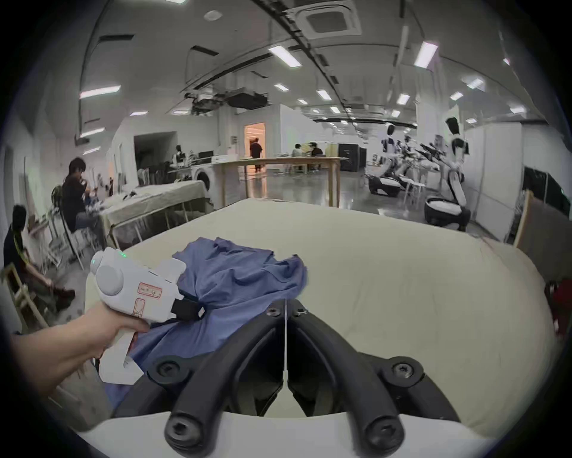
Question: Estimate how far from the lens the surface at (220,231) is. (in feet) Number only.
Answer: 2.3

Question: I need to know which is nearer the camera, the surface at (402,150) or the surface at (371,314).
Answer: surface at (371,314)

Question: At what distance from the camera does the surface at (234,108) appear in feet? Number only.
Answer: 21.1

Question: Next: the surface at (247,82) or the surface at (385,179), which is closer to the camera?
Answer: surface at (385,179)

